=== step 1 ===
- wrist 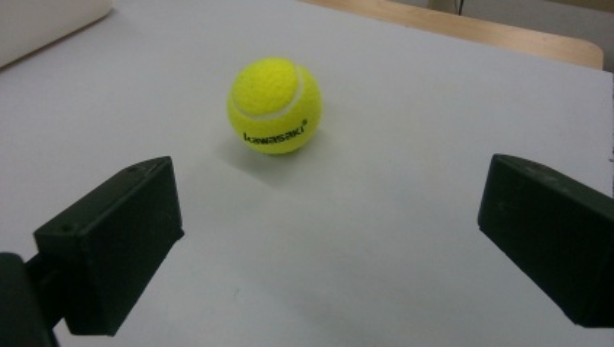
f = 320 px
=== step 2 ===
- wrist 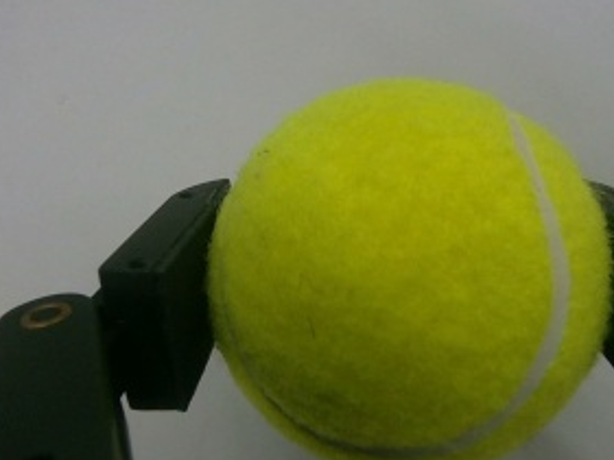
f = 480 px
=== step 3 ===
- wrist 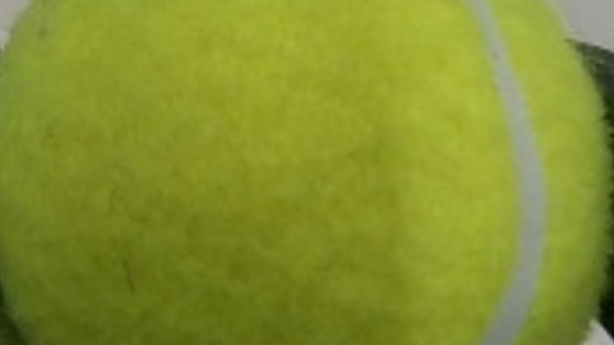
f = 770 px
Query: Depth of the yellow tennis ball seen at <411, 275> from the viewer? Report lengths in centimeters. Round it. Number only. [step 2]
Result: 6
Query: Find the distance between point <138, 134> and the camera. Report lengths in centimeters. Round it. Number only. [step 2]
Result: 18
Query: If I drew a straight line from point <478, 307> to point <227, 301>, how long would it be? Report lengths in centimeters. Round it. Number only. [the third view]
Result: 2
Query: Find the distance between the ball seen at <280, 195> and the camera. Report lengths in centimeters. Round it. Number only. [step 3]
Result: 7
